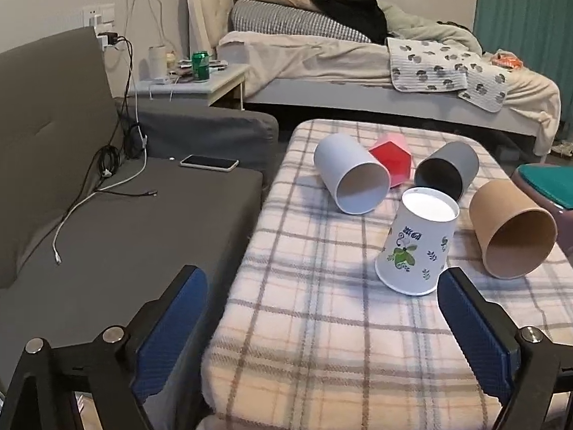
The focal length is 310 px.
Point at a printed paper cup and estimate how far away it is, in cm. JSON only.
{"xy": [417, 248], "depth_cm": 25.3}
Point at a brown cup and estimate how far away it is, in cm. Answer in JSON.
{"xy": [511, 235], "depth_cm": 33.1}
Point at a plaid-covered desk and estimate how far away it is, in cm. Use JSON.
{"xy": [333, 324], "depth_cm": 24.1}
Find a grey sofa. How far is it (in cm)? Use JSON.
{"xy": [138, 242], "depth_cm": 57.0}
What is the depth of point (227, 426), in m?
0.164
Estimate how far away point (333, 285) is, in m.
0.280
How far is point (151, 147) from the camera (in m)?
0.883
